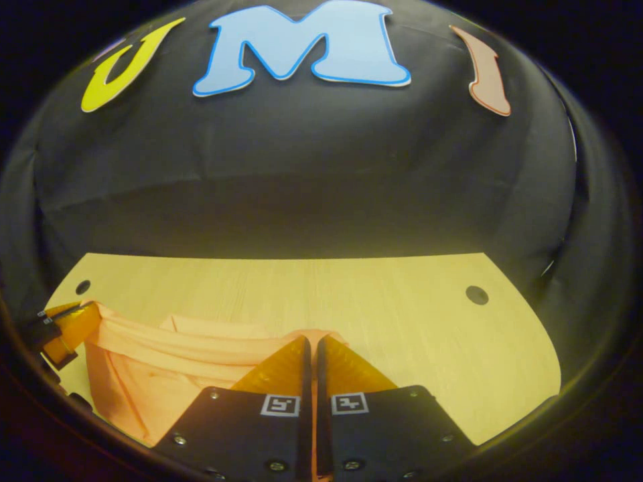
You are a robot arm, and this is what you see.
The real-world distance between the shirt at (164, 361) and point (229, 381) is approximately 8.8 cm.
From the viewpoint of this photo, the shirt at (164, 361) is 15.7 cm away.
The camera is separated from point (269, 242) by 38.0 cm.
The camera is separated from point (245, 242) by 37.5 cm.
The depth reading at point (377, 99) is 26.4 cm.
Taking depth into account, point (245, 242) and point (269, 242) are 4.5 cm apart.
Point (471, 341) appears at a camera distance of 23.1 cm.
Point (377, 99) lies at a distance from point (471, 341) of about 45.2 cm.
